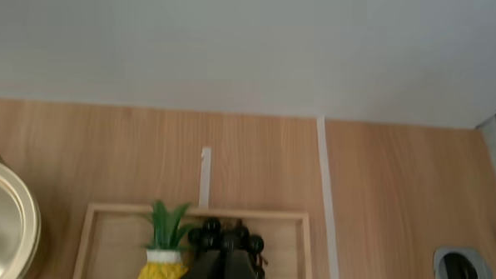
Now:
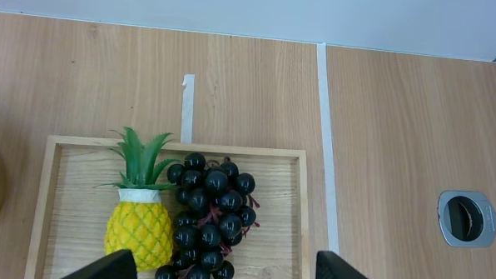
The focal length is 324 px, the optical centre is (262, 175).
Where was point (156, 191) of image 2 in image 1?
[179, 253]
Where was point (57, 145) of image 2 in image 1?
[94, 211]
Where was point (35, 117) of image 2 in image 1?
[77, 187]
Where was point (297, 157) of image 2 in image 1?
[301, 219]
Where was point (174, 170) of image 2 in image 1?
[193, 233]
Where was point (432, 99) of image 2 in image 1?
[422, 163]
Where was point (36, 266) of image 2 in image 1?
out of view
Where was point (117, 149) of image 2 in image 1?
[145, 214]
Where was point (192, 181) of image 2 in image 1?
[209, 243]
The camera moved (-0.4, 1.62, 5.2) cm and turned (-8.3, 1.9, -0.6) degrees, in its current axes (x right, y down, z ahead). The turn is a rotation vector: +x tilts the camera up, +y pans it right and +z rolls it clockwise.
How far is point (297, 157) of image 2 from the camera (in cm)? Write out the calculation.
Same point in image 1: (301, 219)
Lens distortion: small
Without the rotation = (301, 219) rotated by (8.3, -1.9, 0.6) degrees = (290, 172)
Shift in y = 172 - 157 = 15 px
Pixels from centre = 172 - 175 = -3 px
Depth = (focal length * move down - pixels from centre * move ahead) / shift = (324 * 1.62 - (-3) * 5.2) / 15 = (524.88 - (-15.6)) / 15 = 540.48 / 15 = 36.0 cm
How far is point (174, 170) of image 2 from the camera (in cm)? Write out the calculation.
Same point in image 1: (193, 233)
Lens distortion: small
Without the rotation = (193, 233) rotated by (8.3, -1.9, 0.6) degrees = (182, 185)
Shift in y = 185 - 170 = 15 px
Pixels from centre = 185 - 175 = 10 px
Depth = (focal length * move down - pixels from centre * move ahead) / shift = (324 * 1.62 - 10 * 5.2) / 15 = (524.88 - 52) / 15 = 472.88 / 15 = 31.5 cm
